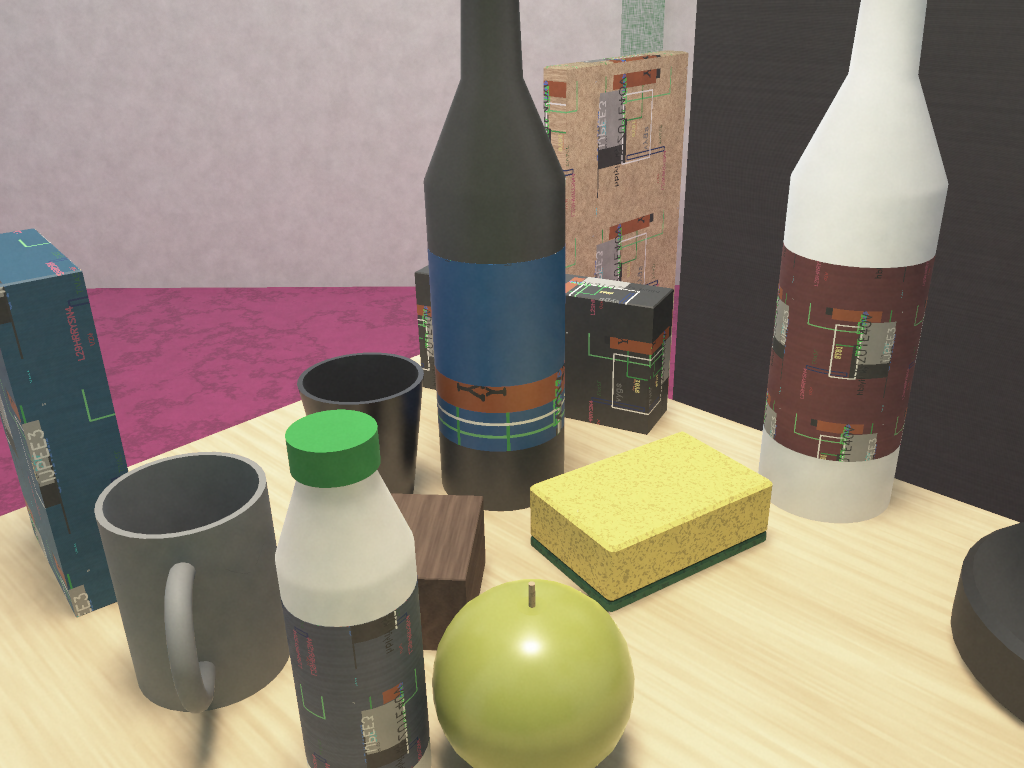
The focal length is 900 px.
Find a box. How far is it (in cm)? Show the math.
Pixel: (57, 411)
Edges: (15, 231), (102, 607)
Span in the image = √((102 − 15)² + (607 − 231)²) = 386 px
True span ≈ 19.2 cm
Depth = focal length × true span ÷ span in the image = 900 × 19.2 ÷ 386 = 44.8 cm
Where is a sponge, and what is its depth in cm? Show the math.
Pixel: (648, 518)
Edges: (546, 557), (765, 478)
Span in the image = √((765 − 546)² + (557 − 478)²) = 233 px
True span ≈ 12.4 cm
Depth = focal length × true span ÷ span in the image = 900 × 12.4 ÷ 233 = 47.9 cm
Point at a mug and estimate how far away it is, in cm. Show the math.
Pixel: (201, 565)
Edges: (170, 456), (232, 703)
Span in the image = √((232 − 170)² + (703 − 456)²) = 255 px
True span ≈ 11.2 cm
Depth = focal length × true span ÷ span in the image = 900 × 11.2 ÷ 255 = 39.5 cm
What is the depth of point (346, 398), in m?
0.549
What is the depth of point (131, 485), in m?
0.398
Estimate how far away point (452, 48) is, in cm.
343.1
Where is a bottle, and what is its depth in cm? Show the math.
Pixel: (351, 601)
Edges: (281, 597), (417, 585)
Span in the image = √((417 − 281)² + (597 − 585)²) = 137 px
True span ≈ 4.6 cm
Depth = focal length × true span ÷ span in the image = 900 × 4.6 ÷ 137 = 30.2 cm
